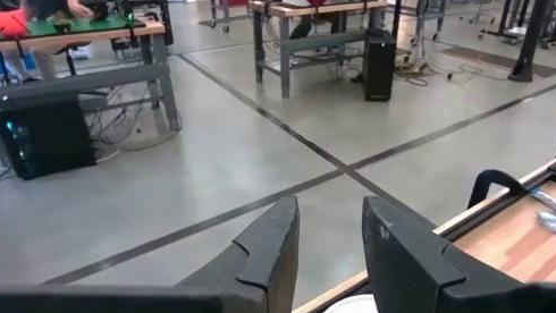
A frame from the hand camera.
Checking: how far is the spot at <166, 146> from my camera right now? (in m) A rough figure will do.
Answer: The camera is 2.9m from the spot at <166, 146>.
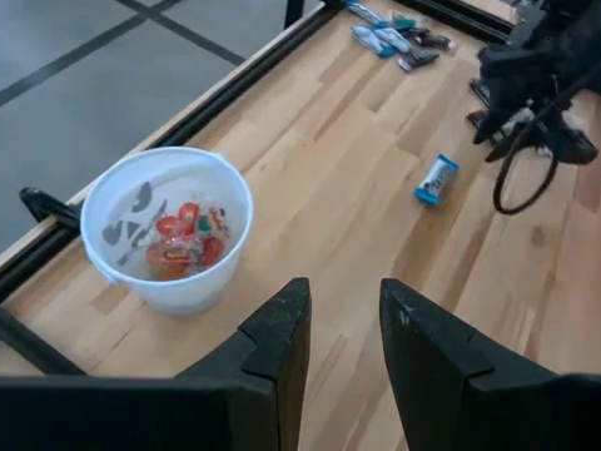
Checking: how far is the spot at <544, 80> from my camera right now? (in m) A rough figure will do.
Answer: The camera is 0.4m from the spot at <544, 80>.
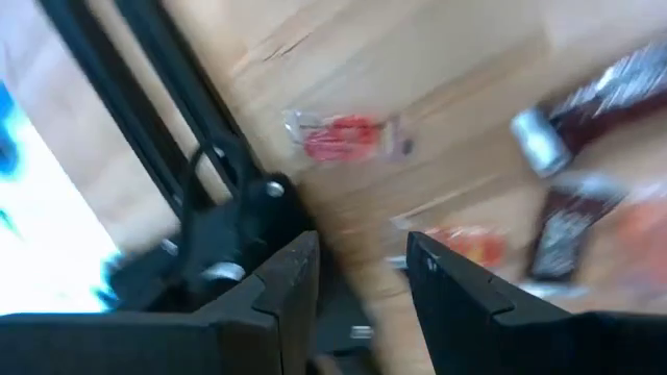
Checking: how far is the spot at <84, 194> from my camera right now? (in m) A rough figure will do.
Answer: The camera is 0.3m from the spot at <84, 194>.
